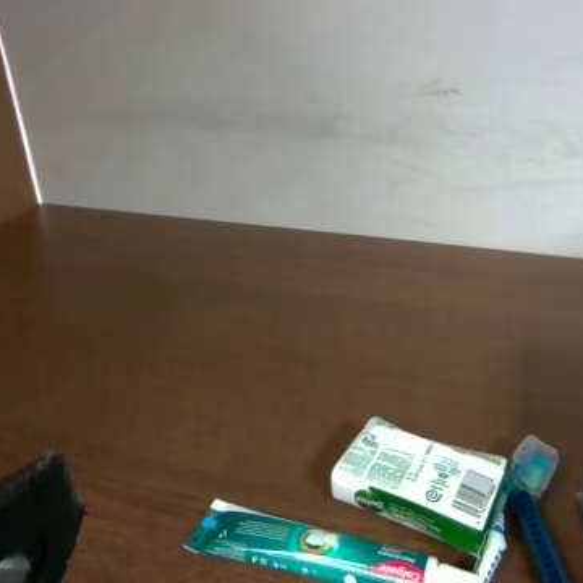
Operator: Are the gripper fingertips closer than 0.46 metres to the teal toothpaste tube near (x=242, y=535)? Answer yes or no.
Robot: Yes.
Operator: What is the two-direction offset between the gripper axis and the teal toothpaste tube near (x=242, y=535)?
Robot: Left by 0.047 metres and down by 0.157 metres.
